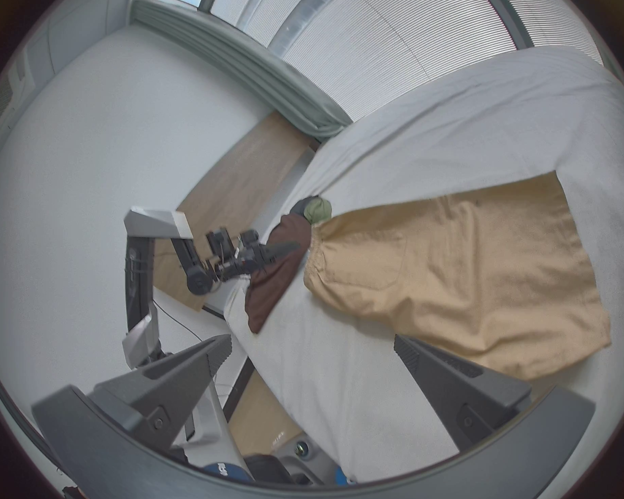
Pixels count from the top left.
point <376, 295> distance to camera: 24.1 cm.
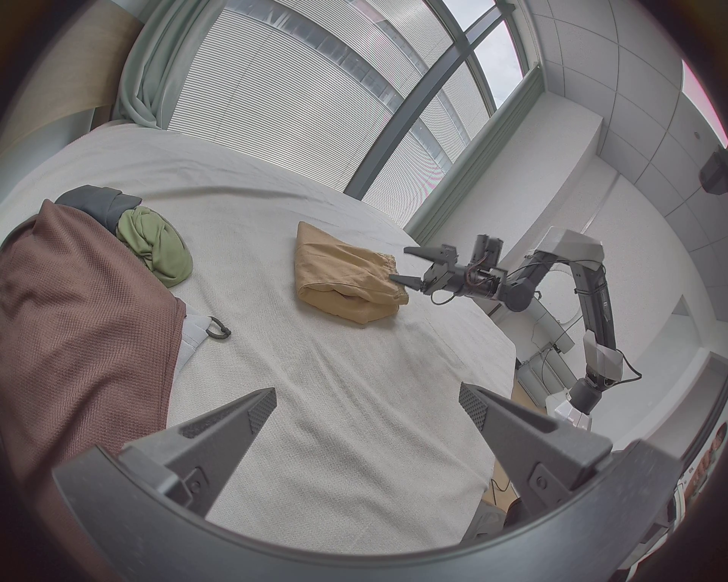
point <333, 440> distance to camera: 17.2 cm.
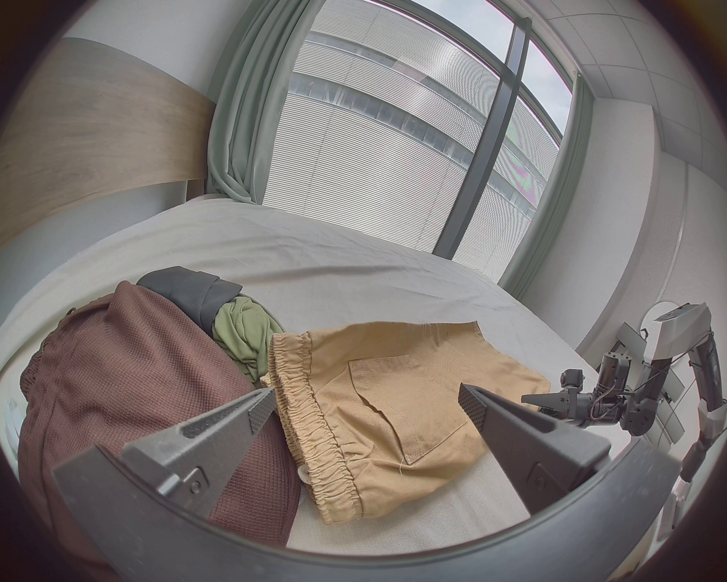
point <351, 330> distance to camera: 19.1 cm.
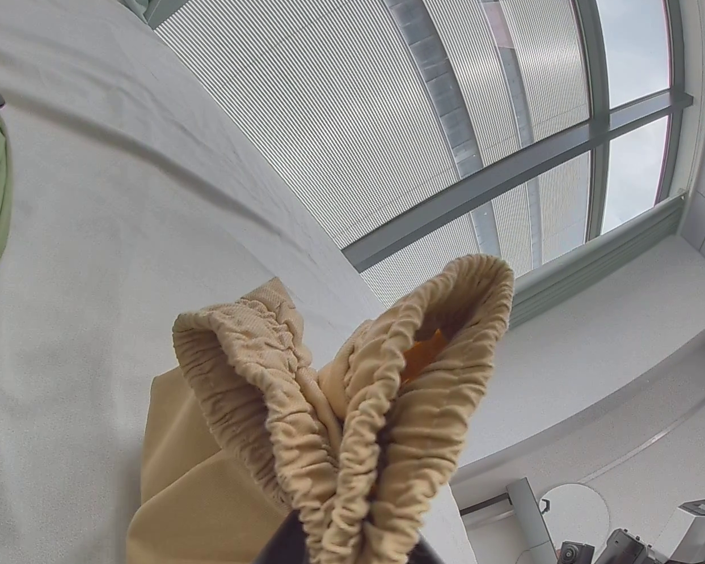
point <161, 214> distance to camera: 32.9 cm.
